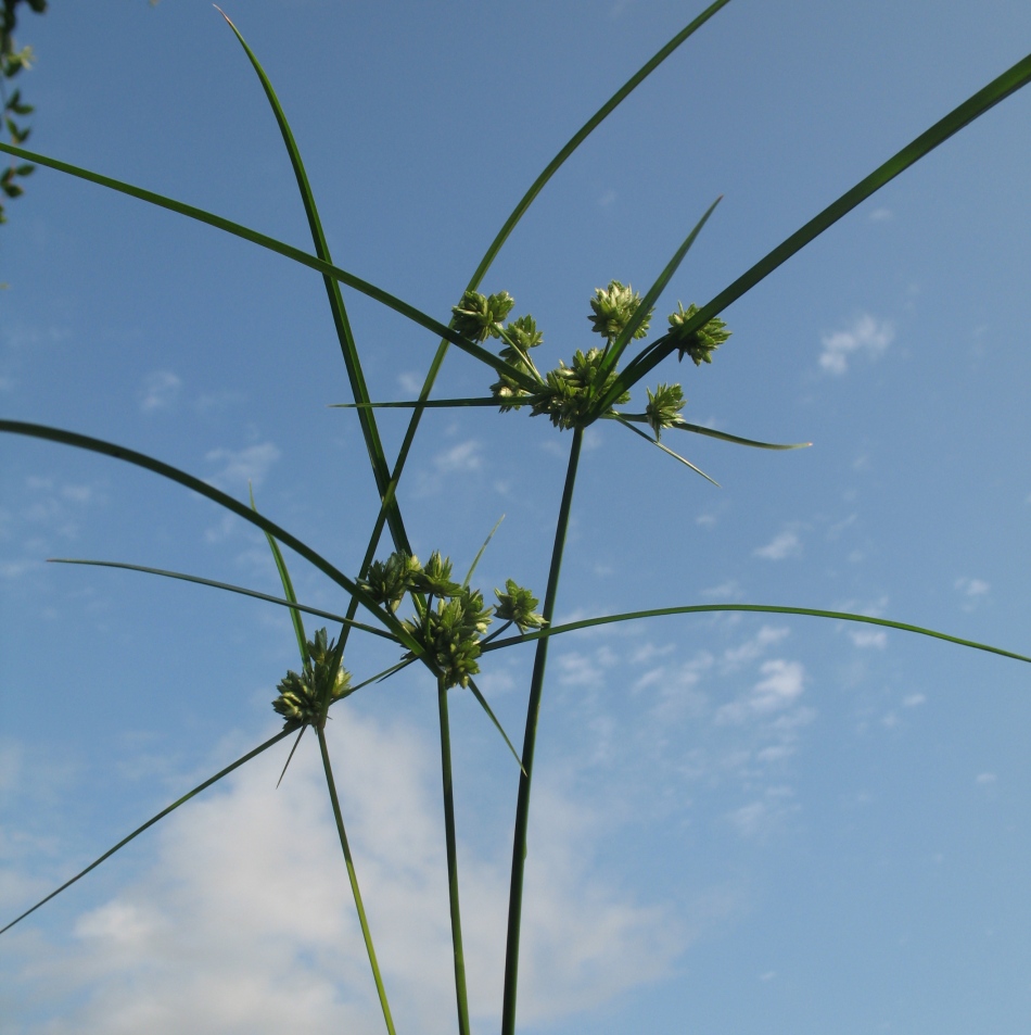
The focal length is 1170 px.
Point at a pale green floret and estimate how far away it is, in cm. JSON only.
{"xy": [313, 685], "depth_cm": 25.9}
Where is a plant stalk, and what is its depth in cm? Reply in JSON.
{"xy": [355, 881], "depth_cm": 24.0}
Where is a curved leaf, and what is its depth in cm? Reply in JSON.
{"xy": [224, 587], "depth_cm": 22.0}
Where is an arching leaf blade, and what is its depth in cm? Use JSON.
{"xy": [332, 295], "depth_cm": 24.0}
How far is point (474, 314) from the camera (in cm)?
27.3
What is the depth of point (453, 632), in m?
0.249
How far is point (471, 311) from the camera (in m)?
0.274
